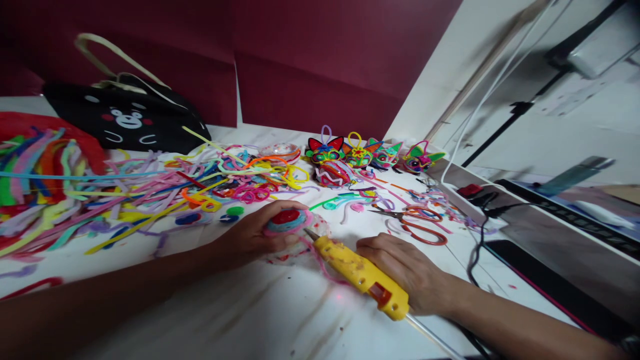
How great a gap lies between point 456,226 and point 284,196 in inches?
15.33

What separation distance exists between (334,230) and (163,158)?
1.555ft

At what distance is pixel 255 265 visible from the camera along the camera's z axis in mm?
202

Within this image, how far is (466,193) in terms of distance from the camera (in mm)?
401

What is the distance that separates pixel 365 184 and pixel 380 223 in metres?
0.17

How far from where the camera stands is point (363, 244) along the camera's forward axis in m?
0.18

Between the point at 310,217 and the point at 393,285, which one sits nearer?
the point at 393,285

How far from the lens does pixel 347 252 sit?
6.42 inches

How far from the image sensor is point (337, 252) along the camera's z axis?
0.16m

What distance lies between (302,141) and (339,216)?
366mm

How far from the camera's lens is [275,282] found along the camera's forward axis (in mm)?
197

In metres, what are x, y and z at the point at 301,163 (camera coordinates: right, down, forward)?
(-0.078, -0.079, 0.495)

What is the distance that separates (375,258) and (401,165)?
54.7cm

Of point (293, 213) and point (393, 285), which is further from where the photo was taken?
point (293, 213)

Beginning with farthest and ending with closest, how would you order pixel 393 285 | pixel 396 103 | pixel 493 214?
pixel 396 103 → pixel 493 214 → pixel 393 285

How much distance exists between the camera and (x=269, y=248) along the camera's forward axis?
0.16 meters

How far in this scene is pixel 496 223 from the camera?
343 millimetres

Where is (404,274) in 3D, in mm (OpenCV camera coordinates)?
(76, 117, 150)

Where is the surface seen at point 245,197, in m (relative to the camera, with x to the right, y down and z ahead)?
(-0.157, 0.040, 0.304)

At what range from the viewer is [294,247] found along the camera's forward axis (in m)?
0.18

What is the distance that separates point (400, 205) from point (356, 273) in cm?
28.7

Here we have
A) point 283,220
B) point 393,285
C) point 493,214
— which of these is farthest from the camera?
point 493,214

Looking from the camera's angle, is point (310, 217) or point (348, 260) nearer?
point (348, 260)
